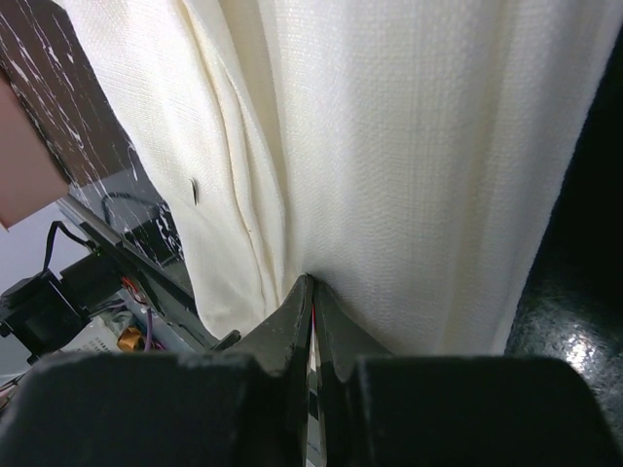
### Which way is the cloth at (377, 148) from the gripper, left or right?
Right

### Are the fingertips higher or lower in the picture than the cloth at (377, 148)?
Lower

